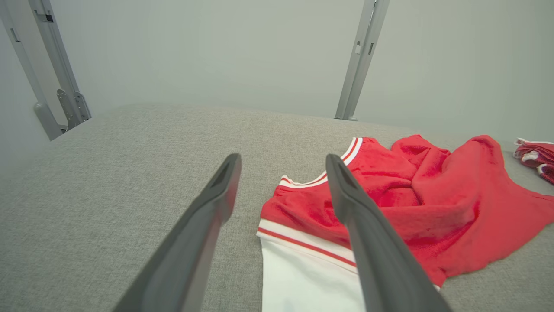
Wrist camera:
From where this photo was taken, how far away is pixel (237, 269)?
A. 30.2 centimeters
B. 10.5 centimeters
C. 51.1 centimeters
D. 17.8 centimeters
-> D
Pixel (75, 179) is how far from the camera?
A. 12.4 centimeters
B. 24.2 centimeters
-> B
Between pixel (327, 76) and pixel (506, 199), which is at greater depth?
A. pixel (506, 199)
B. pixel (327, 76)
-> B
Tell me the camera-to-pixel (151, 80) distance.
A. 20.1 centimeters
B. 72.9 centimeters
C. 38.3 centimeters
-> B
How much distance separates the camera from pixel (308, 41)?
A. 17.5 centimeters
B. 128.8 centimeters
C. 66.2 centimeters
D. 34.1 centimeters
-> C
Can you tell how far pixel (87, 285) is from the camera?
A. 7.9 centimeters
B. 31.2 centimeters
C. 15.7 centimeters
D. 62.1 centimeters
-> C
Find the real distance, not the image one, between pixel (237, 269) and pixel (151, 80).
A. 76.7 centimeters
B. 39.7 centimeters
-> A
